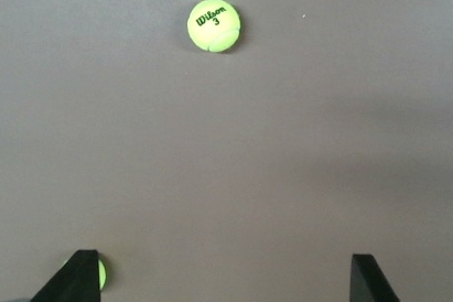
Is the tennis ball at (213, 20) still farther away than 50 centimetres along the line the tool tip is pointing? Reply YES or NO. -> NO
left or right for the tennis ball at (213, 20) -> left
